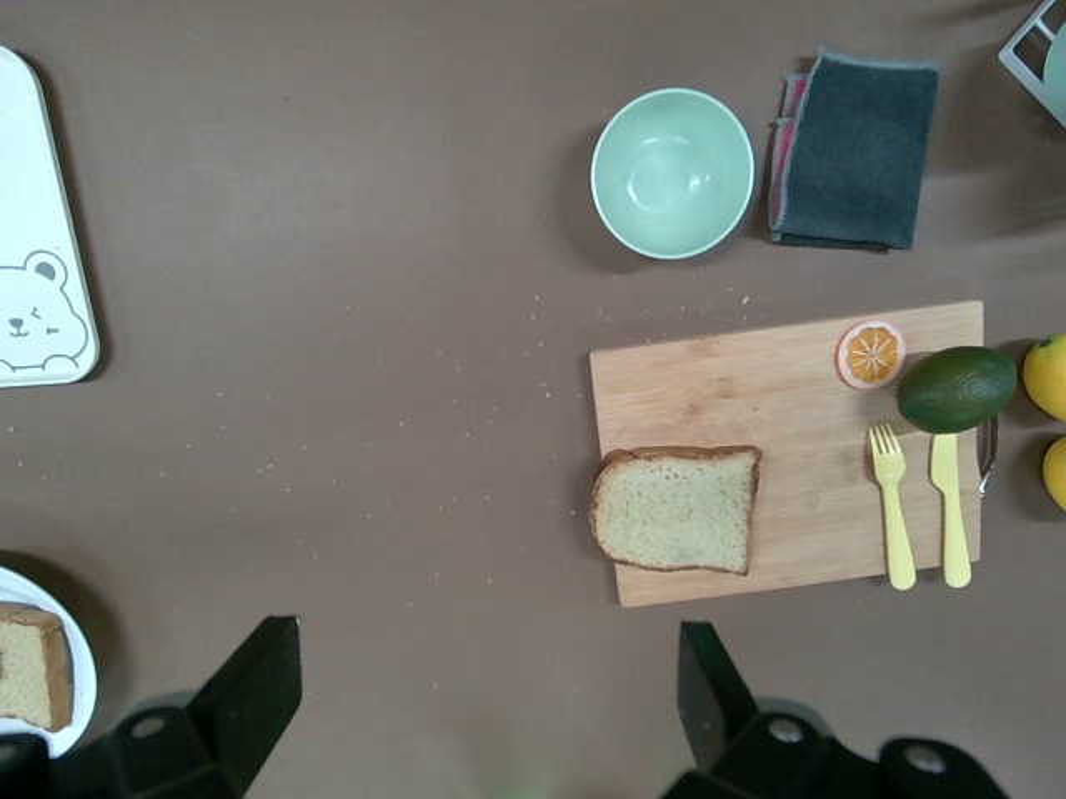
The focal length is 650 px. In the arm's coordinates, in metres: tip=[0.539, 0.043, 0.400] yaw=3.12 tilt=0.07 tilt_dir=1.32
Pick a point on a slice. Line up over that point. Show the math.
Slice: pixel (677, 508)
Spot straight below the gripper: (527, 383)
Offset right in the image: about 0.127 m
Offset up in the image: about -0.104 m
Image right, in the arm's axes = (cos(yaw), sin(yaw)) = (cos(3.12), sin(3.12)) = (-1.000, 0.022)
Image up, in the arm's axes = (-sin(yaw), cos(yaw)) = (-0.022, -1.000)
Move = offset right * image right + offset up * image up = 0.127 * (-1.000, 0.022) + (-0.104) * (-0.022, -1.000) = (-0.125, 0.107) m
Target = tip + move = (0.539, 0.043) + (-0.125, 0.107) = (0.414, 0.150) m
Length of the move = sqrt((-0.125)^2 + 0.107^2) = 0.165 m
Lined up before moving (within 0.02 m)? 0.165 >= 0.02, so no
